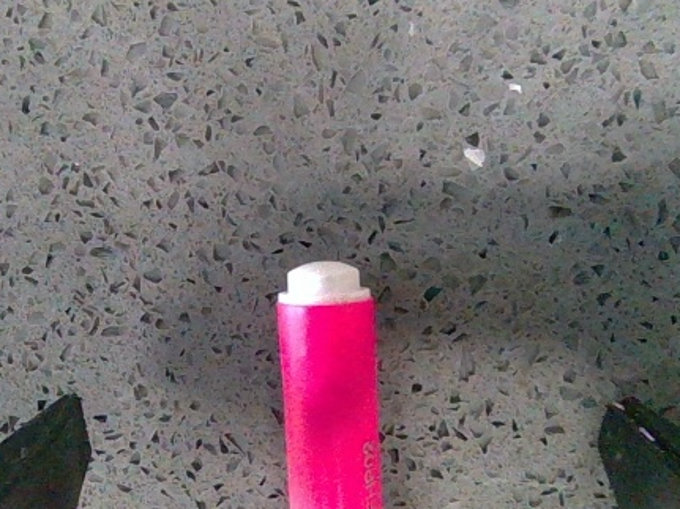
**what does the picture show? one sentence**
A pink pen-like object with a white end sits on a speckled grey surface between two dark gripper fingertips.

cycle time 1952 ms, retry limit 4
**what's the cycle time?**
The cycle time is 1952 ms.

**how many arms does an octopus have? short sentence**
An octopus has eight arms.

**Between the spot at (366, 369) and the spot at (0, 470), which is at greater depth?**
the spot at (366, 369)

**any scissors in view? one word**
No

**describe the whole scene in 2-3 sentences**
A bright pink, pen-like object with a white end plug lies on a grey speckled stone-look surface, running off the bottom edge of the frame. Dark gripper fingertips show in the lower left and lower right corners. Soft shadows fall across the surface.

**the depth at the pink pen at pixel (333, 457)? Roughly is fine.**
around 10 centimeters

